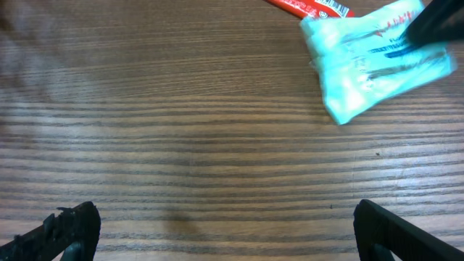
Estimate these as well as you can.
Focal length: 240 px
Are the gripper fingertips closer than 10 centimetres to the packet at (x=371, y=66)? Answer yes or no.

No

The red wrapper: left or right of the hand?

I'm going with right.

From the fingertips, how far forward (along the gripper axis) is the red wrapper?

16.1 centimetres from the fingertips.

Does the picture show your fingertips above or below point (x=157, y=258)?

The fingertips appear above point (x=157, y=258) in the picture.

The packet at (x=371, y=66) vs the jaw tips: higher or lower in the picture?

In the picture, the packet at (x=371, y=66) appears higher than the jaw tips.

